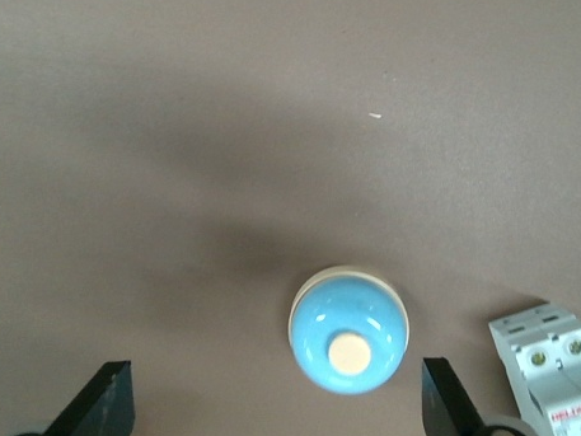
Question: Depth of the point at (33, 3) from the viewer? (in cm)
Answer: Close to 26.4 centimeters.

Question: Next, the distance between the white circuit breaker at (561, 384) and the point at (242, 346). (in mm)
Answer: About 159 millimeters, straight-line.

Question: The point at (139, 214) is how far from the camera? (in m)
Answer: About 0.275 meters from the camera.

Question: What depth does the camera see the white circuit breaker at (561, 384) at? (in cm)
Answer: The depth is 21.3 centimeters.

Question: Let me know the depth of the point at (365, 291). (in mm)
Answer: Looks like 245 millimeters.

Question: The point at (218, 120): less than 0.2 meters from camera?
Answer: Nope.

